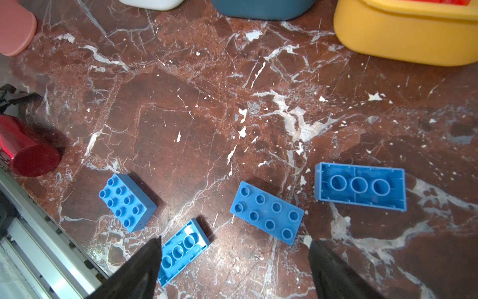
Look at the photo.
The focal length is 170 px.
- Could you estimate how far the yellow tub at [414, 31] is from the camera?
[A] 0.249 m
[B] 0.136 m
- [B]
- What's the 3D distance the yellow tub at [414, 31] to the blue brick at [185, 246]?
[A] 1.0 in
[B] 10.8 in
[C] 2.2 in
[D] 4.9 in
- [B]
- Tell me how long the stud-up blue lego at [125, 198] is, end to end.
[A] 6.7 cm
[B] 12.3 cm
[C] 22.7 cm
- [A]
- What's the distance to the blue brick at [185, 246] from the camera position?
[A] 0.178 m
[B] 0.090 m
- [A]
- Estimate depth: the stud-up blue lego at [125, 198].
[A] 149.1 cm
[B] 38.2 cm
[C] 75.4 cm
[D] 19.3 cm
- [D]
